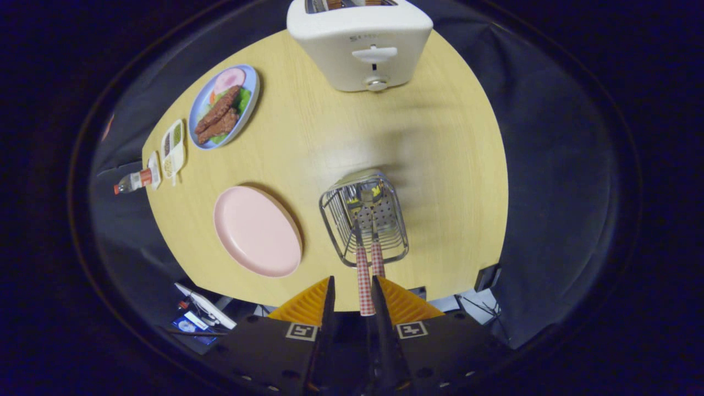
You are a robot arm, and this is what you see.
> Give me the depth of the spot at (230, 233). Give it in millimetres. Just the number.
300
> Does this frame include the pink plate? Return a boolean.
true
